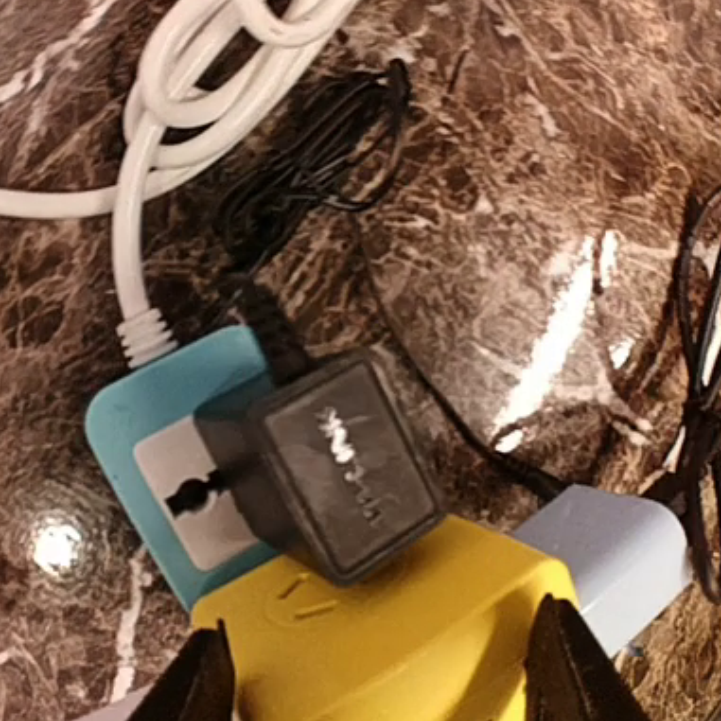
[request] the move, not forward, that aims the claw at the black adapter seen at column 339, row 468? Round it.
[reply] 0 cm to the left, 2 cm up
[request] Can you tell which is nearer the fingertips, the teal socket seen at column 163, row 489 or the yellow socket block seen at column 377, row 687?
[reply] The yellow socket block
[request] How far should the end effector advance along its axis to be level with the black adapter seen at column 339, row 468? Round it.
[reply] 2 cm
